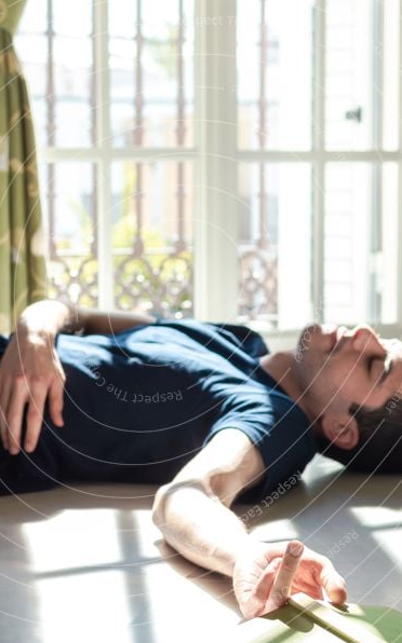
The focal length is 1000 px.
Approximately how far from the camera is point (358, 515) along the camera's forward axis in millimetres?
1380

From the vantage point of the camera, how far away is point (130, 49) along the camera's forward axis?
7.86ft

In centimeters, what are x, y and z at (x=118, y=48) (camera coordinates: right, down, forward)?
(-20, -65, 237)

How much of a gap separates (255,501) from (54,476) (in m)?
0.29

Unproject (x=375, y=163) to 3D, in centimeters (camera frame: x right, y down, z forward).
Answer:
(47, -42, 268)

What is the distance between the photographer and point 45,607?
1069 millimetres

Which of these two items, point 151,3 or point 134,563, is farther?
point 151,3

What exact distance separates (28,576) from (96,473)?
339 mm

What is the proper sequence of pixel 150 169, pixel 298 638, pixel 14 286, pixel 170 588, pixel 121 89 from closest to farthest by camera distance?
pixel 298 638 → pixel 170 588 → pixel 14 286 → pixel 150 169 → pixel 121 89

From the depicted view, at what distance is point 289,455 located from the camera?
1368mm

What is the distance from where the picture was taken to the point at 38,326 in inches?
58.8

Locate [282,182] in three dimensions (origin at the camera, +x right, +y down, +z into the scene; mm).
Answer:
(219, -374, 2689)

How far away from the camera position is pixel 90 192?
7.93 feet

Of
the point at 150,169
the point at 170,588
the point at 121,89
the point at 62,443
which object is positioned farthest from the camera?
the point at 121,89

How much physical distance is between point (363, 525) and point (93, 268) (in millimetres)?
1239

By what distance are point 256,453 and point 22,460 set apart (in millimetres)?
341

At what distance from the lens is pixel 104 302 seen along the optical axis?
2397 millimetres

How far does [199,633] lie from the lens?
3.30 ft

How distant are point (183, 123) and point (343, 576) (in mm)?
1603

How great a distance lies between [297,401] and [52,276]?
107cm

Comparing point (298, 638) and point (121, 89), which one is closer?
point (298, 638)

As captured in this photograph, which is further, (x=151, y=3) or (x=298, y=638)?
(x=151, y=3)

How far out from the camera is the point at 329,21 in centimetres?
256
